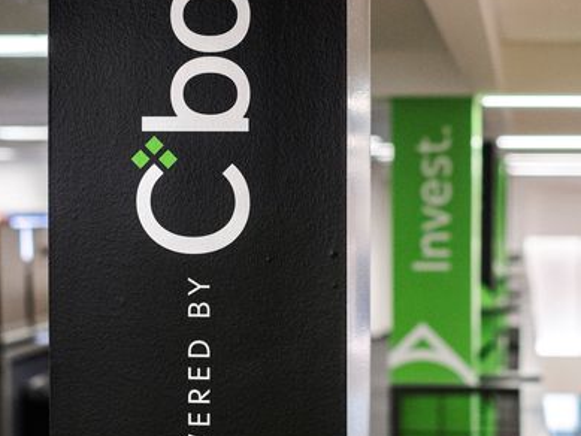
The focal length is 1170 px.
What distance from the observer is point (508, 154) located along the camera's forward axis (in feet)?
34.0

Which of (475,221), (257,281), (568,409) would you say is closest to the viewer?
(257,281)

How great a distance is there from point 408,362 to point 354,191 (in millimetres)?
4985

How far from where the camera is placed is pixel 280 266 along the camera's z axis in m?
1.51

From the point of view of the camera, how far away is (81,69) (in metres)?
1.55

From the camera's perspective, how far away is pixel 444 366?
6.41 metres

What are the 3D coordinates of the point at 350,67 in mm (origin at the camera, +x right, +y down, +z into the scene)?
(78, -195, 1515)

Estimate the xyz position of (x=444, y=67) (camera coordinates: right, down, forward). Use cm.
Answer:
(71, -70, 538)

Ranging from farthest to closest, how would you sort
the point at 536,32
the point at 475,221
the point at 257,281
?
1. the point at 475,221
2. the point at 536,32
3. the point at 257,281

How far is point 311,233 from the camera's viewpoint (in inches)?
59.6

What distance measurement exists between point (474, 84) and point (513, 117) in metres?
1.62

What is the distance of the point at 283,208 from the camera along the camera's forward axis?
1513 millimetres

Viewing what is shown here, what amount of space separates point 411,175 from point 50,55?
497 cm

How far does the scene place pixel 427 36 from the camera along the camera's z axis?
16.0 ft

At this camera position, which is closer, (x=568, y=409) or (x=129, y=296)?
(x=129, y=296)

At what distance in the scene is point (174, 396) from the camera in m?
1.54

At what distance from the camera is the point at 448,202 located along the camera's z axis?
21.0 ft

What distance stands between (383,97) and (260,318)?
200 inches

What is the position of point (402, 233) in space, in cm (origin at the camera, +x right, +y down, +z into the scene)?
(62, 9, 646)

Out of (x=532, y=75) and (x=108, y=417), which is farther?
(x=532, y=75)

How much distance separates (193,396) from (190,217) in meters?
0.23

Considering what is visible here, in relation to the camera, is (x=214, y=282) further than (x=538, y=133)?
No

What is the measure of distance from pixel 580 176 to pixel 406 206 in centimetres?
986
